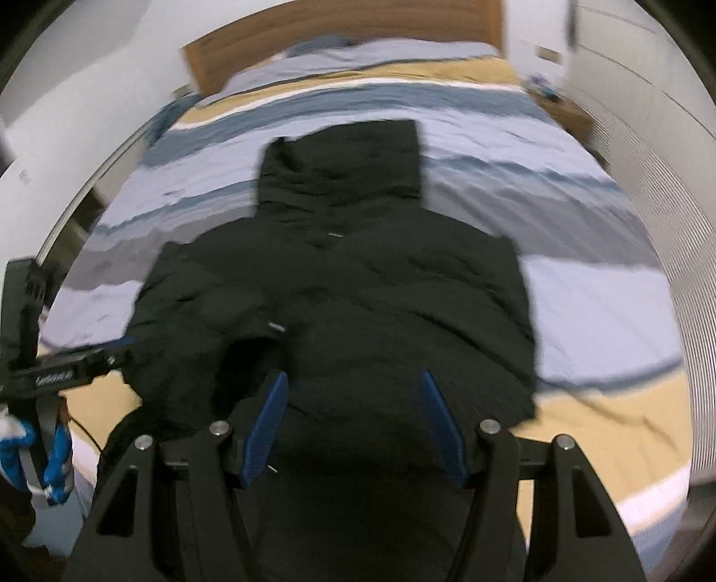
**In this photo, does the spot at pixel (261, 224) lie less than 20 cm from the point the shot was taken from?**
No.

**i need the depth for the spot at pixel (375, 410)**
The distance from the camera to the spot at pixel (375, 410) is 19.9 cm.

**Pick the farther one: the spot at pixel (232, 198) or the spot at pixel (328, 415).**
As for the spot at pixel (232, 198) and the spot at pixel (328, 415), the farther away is the spot at pixel (232, 198).

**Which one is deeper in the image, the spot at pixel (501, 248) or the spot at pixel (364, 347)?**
Of the spot at pixel (364, 347) and the spot at pixel (501, 248), the more remote from the camera is the spot at pixel (501, 248).

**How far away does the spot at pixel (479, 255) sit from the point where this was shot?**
The estimated depth of the spot at pixel (479, 255) from the camera is 26.5 cm.

